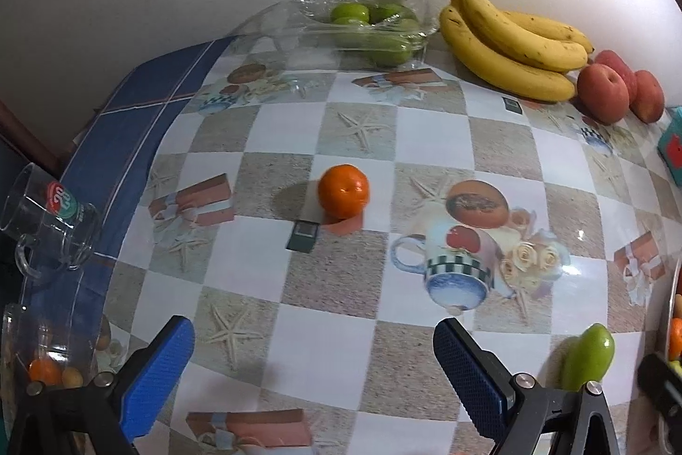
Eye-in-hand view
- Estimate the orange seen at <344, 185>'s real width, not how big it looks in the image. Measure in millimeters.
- 35 millimeters wide.
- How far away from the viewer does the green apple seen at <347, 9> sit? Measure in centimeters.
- About 28.1 centimeters.
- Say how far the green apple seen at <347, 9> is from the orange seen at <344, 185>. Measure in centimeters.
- About 26.8 centimeters, straight-line.
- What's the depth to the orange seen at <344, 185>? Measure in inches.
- About 7.4 inches.
